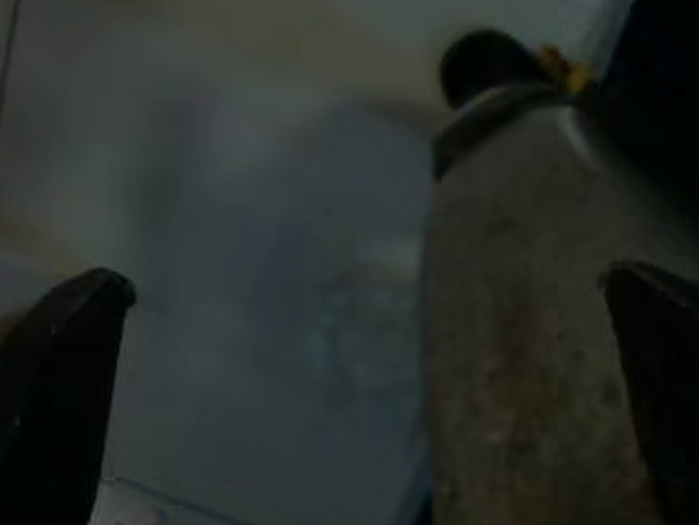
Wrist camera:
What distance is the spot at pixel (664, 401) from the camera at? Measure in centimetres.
10

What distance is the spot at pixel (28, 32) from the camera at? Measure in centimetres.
63

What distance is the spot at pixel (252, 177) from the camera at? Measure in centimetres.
66

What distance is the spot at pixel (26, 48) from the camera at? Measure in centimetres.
64

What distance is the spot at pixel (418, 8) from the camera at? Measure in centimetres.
59

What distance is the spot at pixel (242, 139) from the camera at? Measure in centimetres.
65

